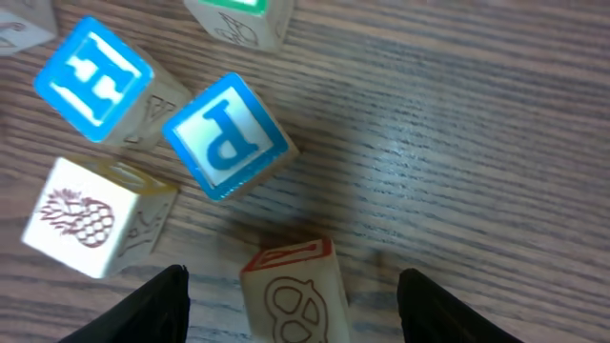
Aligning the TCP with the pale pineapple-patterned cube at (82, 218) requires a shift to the left.
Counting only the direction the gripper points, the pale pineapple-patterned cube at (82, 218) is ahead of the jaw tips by 9mm.
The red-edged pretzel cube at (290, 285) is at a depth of 91mm.
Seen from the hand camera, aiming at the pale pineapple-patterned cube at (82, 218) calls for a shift up.
